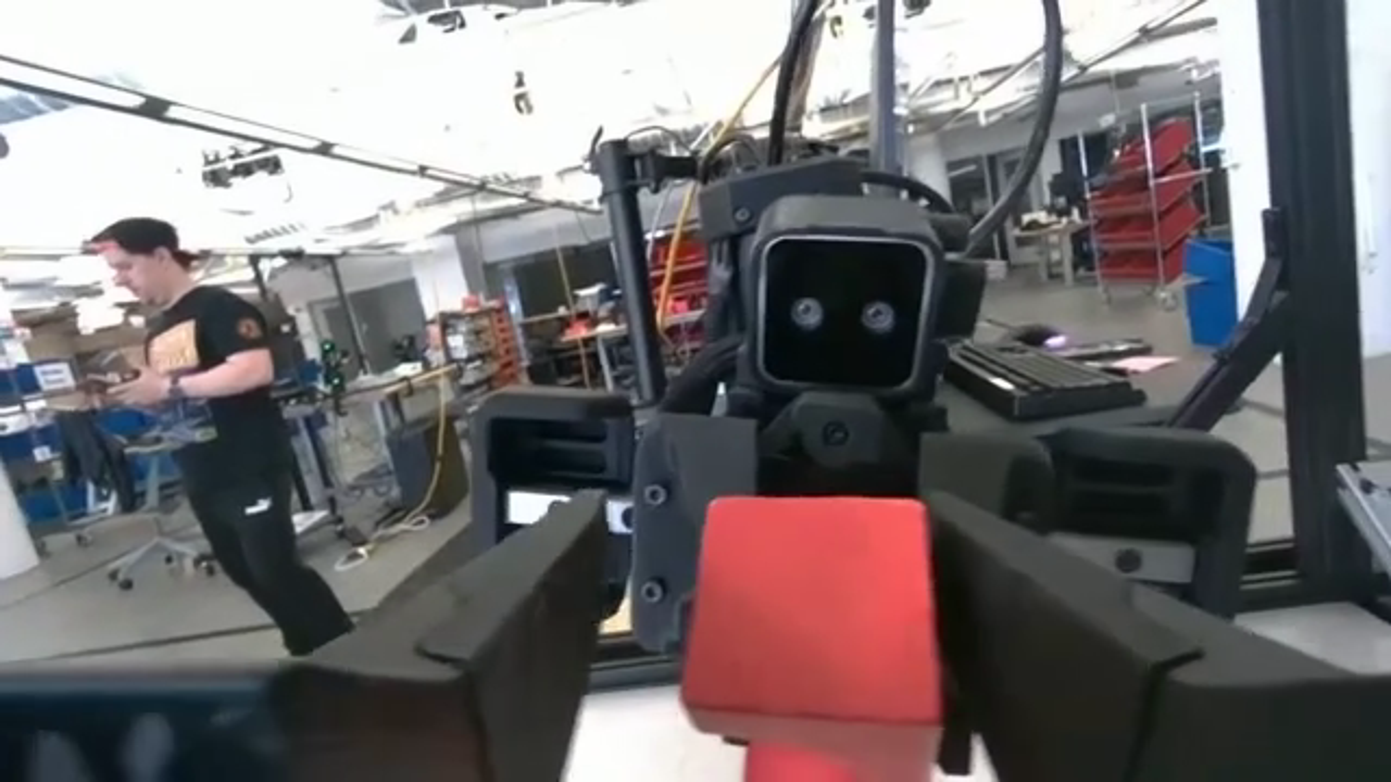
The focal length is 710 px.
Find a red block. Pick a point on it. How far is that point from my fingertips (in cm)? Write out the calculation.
Where the fingertips would meet: at (767, 520), depth ≈ 11.0 cm
Red block: at (813, 676), depth ≈ 8.5 cm
Forward = object depth − fingertip depth = 8.5 − 11.0 = -2.5 cm
Right of the fingertips ≈ 0.4 cm
Down from the fingertips ≈ 1.5 cm
Distance = √(forward² + right² + down²) = √((-2.5)² + 0.4² + 1.5²) = 2.9 cm
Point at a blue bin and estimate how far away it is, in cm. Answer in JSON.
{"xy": [1209, 263], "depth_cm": 417.2}
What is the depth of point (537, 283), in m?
5.19
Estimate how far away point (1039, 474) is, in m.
0.16
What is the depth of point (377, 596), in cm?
318.0
